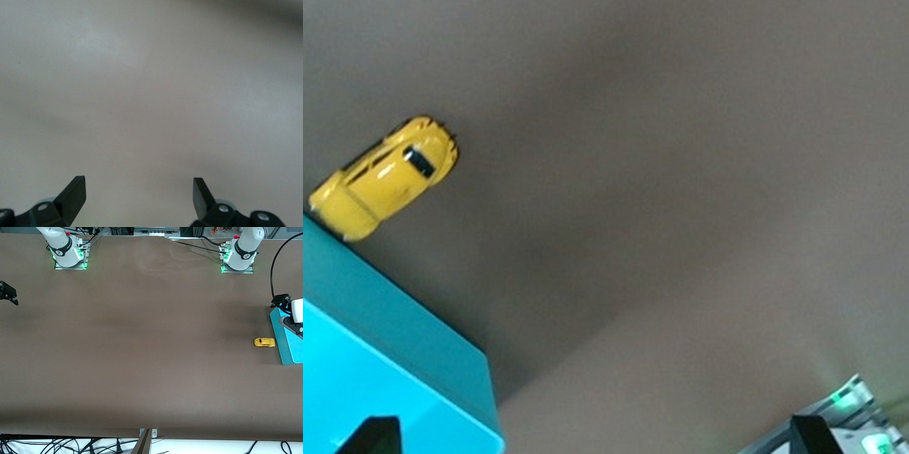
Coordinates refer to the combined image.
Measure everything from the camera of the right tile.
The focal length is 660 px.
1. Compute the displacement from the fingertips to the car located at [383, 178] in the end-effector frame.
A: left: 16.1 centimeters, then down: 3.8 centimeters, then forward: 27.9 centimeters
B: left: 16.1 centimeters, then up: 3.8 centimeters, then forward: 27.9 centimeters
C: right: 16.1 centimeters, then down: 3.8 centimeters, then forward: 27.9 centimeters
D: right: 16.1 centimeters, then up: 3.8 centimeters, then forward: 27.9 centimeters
B
